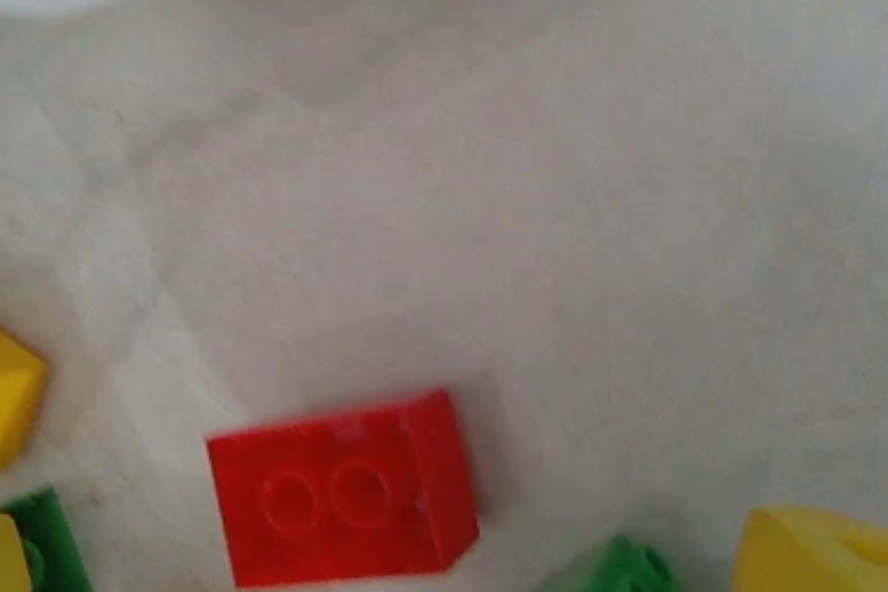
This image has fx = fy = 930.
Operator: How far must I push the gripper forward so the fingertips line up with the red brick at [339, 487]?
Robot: 68 millimeters
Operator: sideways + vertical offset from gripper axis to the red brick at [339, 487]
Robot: 6 millimeters to the left; 54 millimeters down
